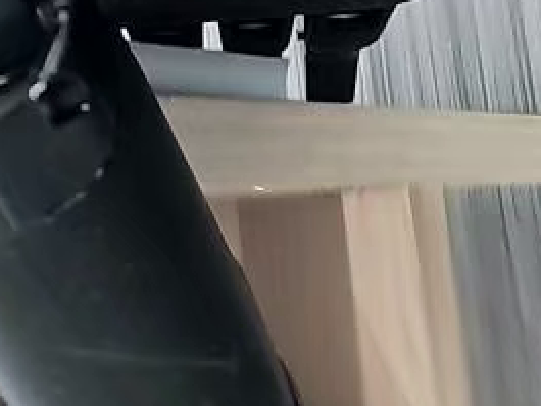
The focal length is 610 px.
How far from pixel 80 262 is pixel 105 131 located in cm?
1.3

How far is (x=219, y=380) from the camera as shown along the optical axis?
7.3 cm

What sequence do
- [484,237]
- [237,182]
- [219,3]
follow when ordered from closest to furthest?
[219,3] < [237,182] < [484,237]

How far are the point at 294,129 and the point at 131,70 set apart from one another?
8.0 cm

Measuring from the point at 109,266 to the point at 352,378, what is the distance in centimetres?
81.2

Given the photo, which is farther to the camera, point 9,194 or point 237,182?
point 237,182

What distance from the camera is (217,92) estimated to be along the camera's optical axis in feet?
0.40

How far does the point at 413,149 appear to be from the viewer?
161mm

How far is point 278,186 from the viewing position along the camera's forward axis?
13.4 cm

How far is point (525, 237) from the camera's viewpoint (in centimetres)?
76.1

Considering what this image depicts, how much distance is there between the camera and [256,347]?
3.08 inches

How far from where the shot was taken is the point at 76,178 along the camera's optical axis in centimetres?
5.6

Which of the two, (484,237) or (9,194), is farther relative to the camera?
(484,237)

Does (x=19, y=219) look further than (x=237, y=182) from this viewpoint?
No

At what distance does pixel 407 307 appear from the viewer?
78.2cm

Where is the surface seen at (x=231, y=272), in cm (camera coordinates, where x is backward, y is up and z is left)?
(-7.4, -0.8, 0.5)

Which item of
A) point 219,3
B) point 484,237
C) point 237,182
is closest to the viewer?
point 219,3

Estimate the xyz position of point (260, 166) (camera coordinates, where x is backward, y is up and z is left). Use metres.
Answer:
(-0.129, 0.008, 0.003)

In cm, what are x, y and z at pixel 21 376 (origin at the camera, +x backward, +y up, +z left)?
(-6.6, -1.9, 2.8)

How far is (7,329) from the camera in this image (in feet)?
0.20

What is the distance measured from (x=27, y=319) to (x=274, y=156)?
0.08 meters

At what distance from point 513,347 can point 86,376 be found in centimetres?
78.0

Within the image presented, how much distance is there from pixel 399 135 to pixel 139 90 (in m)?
0.11
